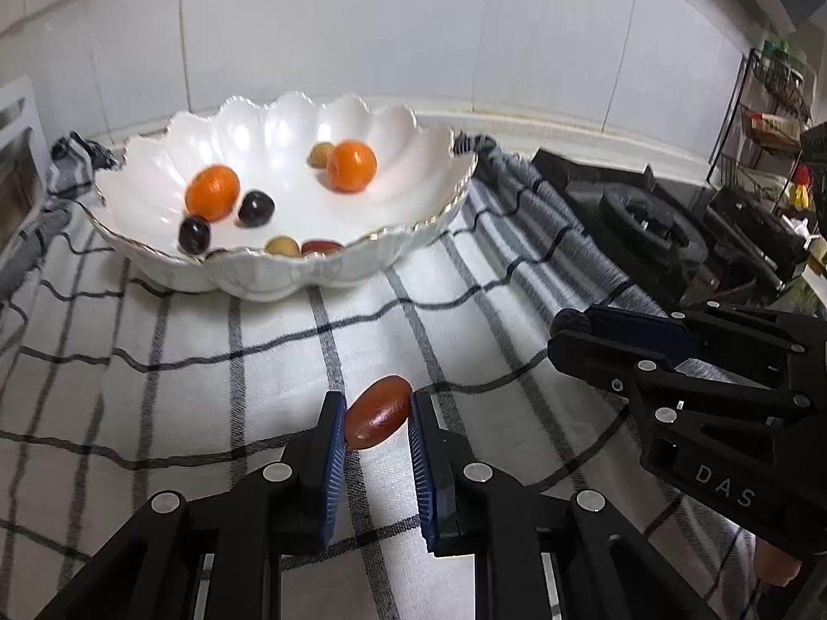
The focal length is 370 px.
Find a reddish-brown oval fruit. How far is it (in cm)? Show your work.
Location: (382, 408)
Edge pixels: (360, 396), (395, 431)
Size in the image = sqrt((395 - 360)**2 + (431 - 396)**2) = 49 px
Actual size ~ 1.6 cm
Depth = focal length * actual size / size in the image = 370 * 1.6 / 49 = 12.1 cm
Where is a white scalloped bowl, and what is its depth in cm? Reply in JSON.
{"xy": [419, 189], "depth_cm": 29.3}
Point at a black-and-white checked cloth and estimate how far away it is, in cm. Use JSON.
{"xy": [88, 388], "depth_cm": 16.9}
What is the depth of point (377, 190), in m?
0.314
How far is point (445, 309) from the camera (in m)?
0.234
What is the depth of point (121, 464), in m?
0.141
